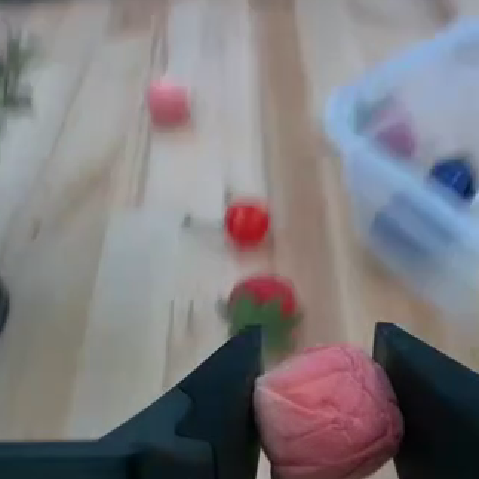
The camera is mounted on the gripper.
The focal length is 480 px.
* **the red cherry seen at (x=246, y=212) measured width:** 0.9 inches.
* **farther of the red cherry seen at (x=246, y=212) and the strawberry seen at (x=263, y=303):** The red cherry.
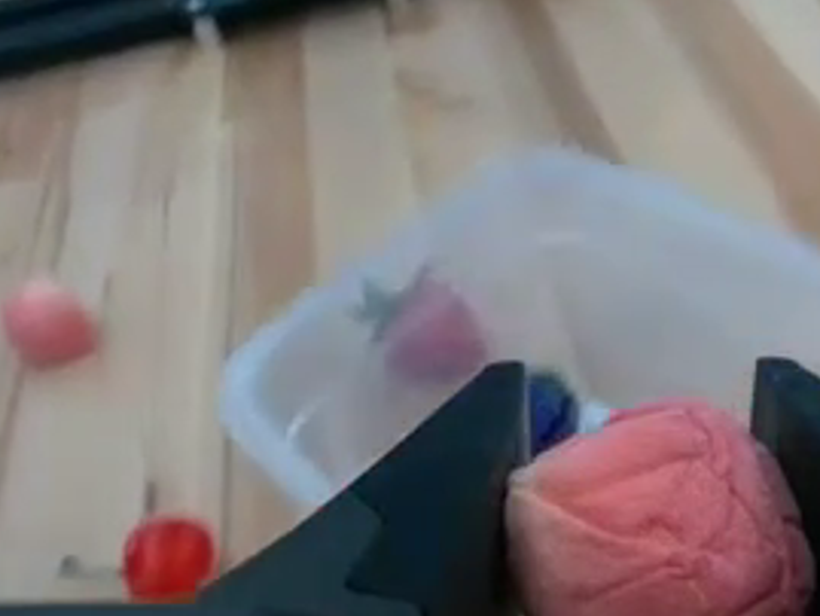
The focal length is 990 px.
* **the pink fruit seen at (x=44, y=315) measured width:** 1.3 inches.
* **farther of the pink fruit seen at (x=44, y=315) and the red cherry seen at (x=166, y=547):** The pink fruit.
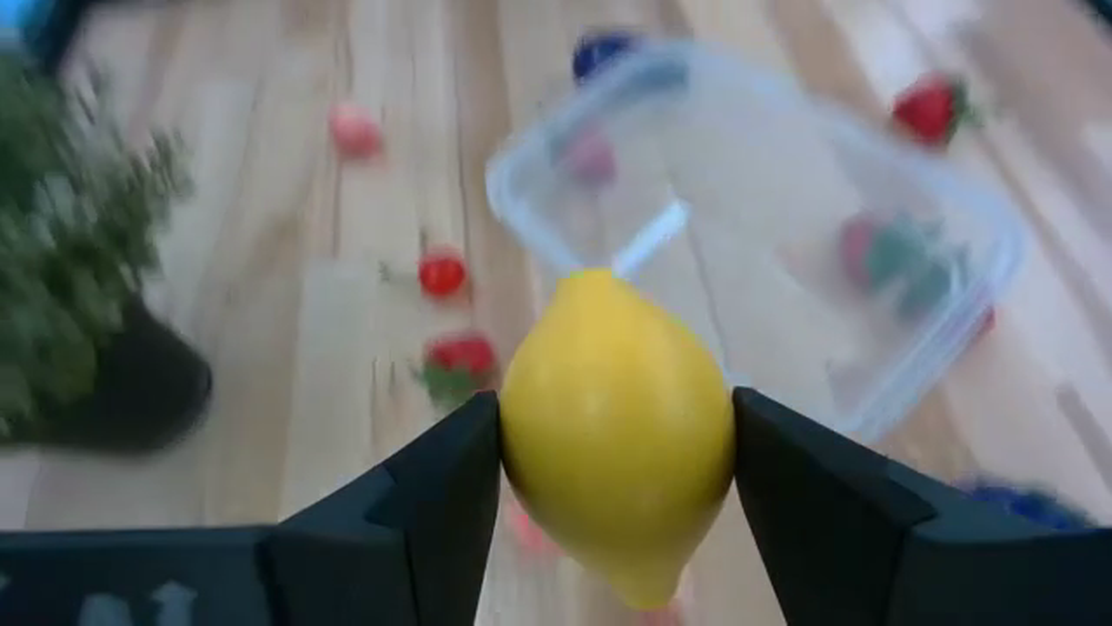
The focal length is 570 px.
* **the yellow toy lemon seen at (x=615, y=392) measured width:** 1.7 inches.
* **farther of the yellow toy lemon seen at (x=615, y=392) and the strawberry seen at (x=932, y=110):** The strawberry.
